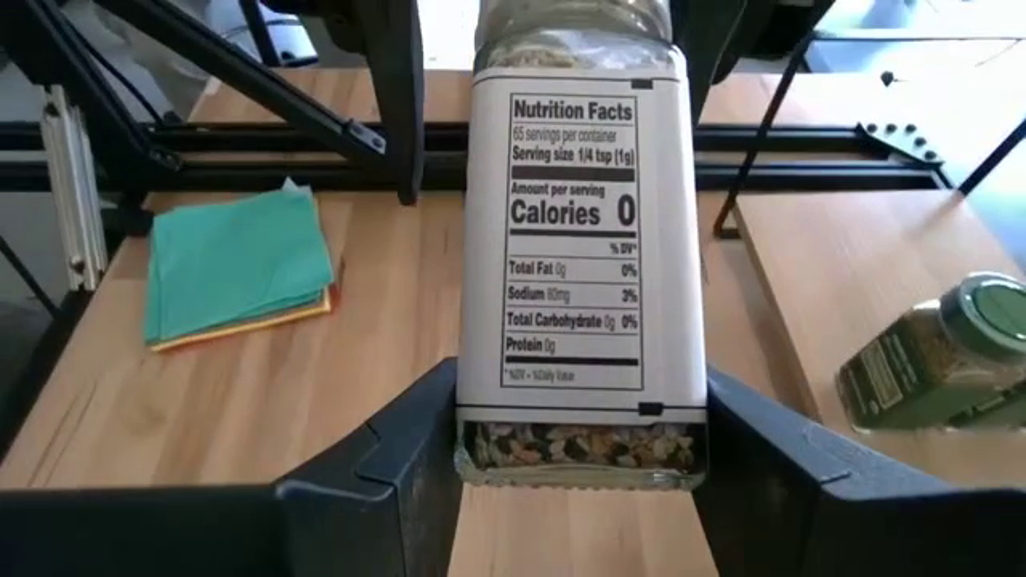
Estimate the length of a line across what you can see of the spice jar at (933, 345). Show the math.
Actual size: about 5.8 cm
Edge pixels: (913, 308), (968, 408)
Apparent size = sqrt((968 - 913)^2 + (408 - 308)^2) = 114 px
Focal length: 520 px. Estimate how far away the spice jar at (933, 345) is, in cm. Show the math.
Depth = focal length * actual size / apparent size = 520 * 5.8 / 114 = 26.5 cm
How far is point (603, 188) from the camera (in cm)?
9.2
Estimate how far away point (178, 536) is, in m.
0.035
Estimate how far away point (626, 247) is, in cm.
9.0
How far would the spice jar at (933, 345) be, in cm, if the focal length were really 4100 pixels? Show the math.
Depth = focal length * actual size / apparent size = 4100 * 5.8 / 114 = 208.6 cm
